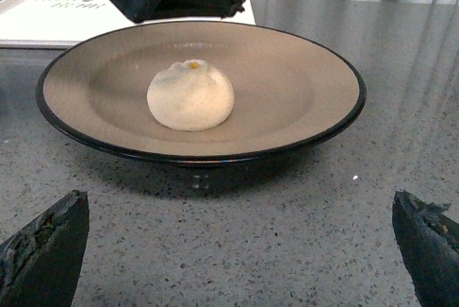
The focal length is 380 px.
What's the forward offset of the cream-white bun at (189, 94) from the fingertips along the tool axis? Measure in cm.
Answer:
About 13.2 cm
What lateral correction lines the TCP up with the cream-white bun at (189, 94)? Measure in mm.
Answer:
Left: 16 mm
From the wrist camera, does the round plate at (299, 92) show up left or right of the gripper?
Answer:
Right
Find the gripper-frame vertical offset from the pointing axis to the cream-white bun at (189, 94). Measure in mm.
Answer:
Down: 34 mm
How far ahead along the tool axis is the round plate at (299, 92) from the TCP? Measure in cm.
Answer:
About 17.6 cm
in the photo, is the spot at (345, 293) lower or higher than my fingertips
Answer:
Lower
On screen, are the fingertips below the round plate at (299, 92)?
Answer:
Yes
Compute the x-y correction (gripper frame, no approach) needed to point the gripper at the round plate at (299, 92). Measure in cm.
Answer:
Right: 6.4 cm, then down: 5.3 cm
